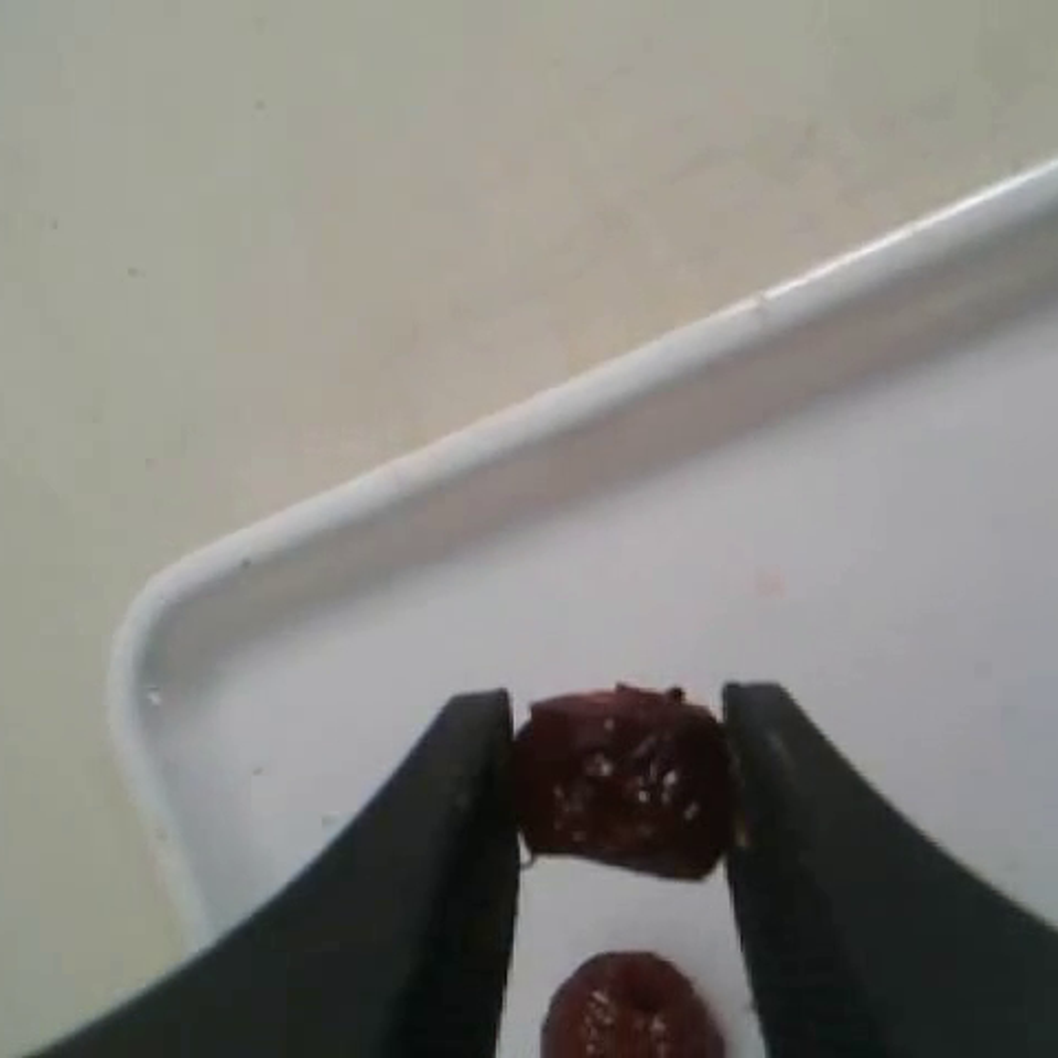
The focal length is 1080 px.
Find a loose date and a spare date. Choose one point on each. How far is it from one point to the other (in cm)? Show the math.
Loose date: at (620, 787), depth ~ 11.2 cm
Spare date: at (633, 1010), depth ~ 17.1 cm
Offset in the image plane ~ 5.1 cm
Depth offset = 17.1 - 11.2 = 5.9 cm
Total distance = sqrt(offset in the image plane**2 + depth offset**2) = sqrt(5.1**2 + 5.9**2) = 7.8 cm
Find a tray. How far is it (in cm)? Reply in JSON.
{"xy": [563, 433], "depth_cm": 18.4}
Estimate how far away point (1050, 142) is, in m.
0.162
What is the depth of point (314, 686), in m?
0.205
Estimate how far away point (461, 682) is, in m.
0.195
